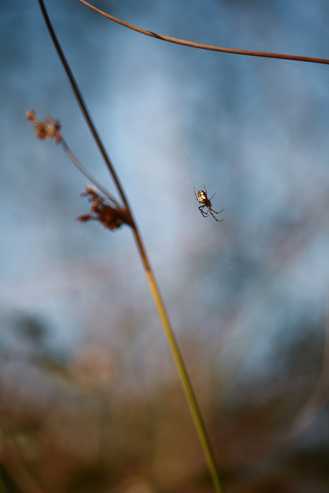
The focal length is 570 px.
- Quick check: how far is the dried seed head located at (103, 211) from the spider located at (206, 204)? A rough figure will do. Say it as you would aloud.
- four centimetres
- How far does the camera sit from the dried seed head located at (103, 211)? A rough figure will do. Say it as you would aloud.
- fifteen centimetres
- distance from camera to the spider? A rough figure will do. Say it as you would aloud.
- eighteen centimetres
